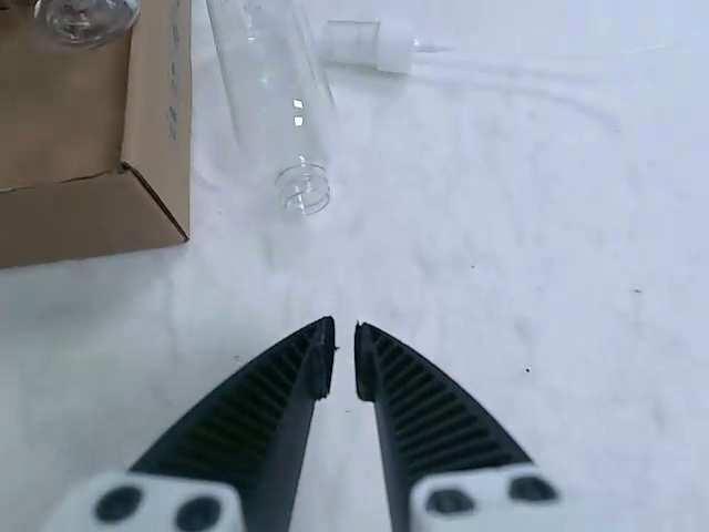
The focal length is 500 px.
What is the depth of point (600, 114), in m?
0.278
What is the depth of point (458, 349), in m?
0.218
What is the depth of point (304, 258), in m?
0.234
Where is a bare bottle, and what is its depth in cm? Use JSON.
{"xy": [271, 105], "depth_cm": 26.9}
